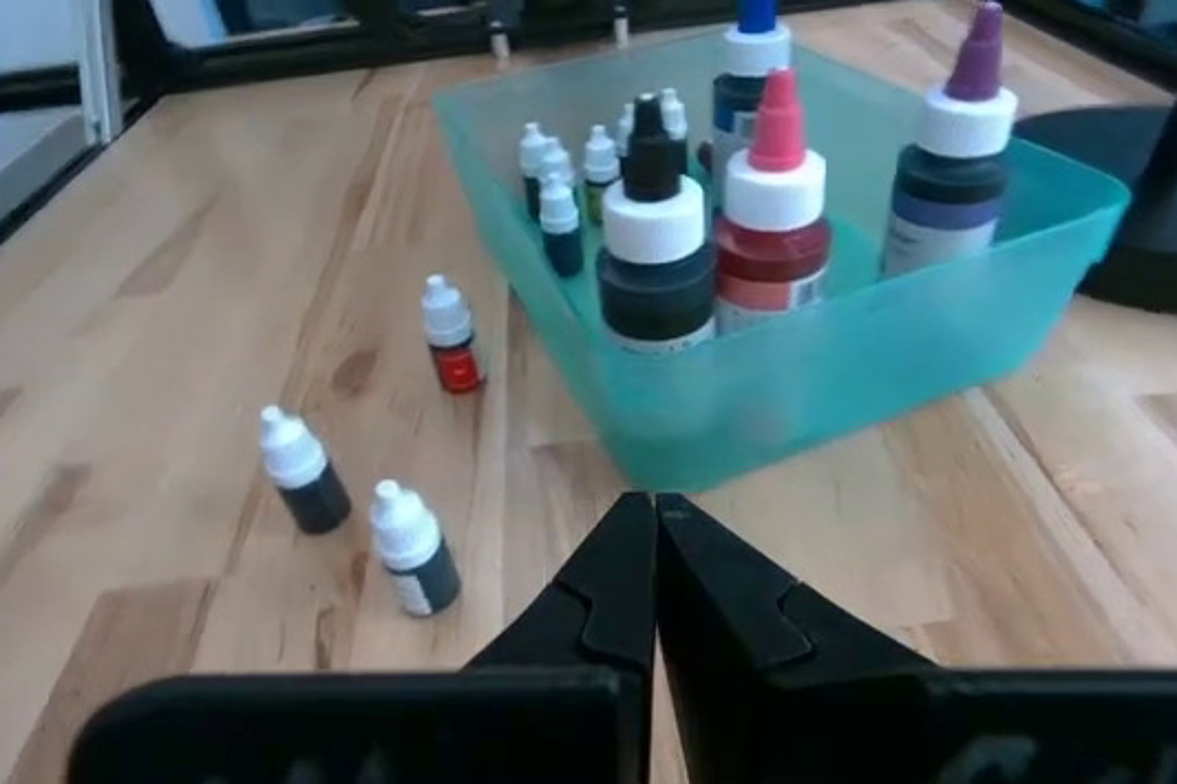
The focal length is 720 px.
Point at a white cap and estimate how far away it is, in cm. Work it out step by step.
Pixel: (292, 449)
Edge pixels: (268, 406), (306, 483)
Size in the image = √((306 - 268)² + (483 - 406)²) = 86 px
Physical size ≈ 2.7 cm
Depth = focal length × physical size / size in the image = 720 × 2.7 / 86 = 22.6 cm
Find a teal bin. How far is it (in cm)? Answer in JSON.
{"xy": [707, 409], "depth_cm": 20.9}
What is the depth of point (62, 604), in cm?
23.2
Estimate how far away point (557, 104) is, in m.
0.376
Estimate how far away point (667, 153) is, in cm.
18.6
